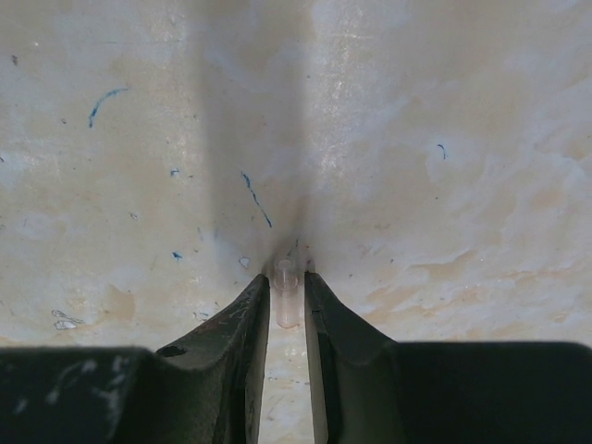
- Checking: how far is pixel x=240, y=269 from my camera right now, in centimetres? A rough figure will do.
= 14
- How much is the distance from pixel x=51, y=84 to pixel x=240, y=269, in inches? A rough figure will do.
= 3
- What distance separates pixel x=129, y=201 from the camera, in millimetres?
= 122
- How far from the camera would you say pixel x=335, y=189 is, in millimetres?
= 128
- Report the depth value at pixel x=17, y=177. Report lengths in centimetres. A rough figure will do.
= 11
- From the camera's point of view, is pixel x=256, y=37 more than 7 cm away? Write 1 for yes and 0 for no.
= 1
